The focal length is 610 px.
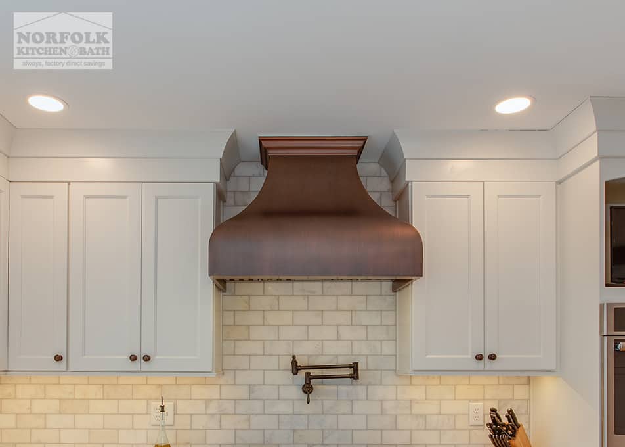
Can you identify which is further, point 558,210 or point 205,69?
point 558,210

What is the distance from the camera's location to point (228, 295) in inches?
117

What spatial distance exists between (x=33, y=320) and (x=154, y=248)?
0.58m

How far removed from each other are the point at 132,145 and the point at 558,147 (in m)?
1.79

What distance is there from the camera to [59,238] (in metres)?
2.57

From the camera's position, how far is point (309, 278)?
246 cm

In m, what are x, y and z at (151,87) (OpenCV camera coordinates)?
(-0.54, -0.45, 2.04)

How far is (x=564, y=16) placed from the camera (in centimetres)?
151

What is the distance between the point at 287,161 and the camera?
266 cm

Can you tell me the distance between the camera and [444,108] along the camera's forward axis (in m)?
2.28

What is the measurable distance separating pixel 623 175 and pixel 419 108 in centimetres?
76

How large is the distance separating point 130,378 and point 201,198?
0.97 meters

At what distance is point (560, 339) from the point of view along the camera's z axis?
100 inches

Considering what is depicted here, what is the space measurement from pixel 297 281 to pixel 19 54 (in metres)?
1.63

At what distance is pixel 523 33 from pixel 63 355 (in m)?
2.12

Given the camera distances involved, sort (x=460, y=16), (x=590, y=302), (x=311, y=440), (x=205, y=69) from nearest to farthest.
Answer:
(x=460, y=16)
(x=205, y=69)
(x=590, y=302)
(x=311, y=440)

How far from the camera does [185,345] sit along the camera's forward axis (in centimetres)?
257

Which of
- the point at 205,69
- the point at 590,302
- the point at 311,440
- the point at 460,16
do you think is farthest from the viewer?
the point at 311,440

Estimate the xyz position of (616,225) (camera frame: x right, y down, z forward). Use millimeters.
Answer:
(1113, 8, 2240)

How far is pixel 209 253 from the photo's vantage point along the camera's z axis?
2.38m

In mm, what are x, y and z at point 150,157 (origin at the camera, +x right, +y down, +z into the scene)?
(-688, -279, 2594)

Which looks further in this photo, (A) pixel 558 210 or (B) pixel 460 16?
(A) pixel 558 210

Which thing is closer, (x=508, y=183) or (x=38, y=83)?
(x=38, y=83)
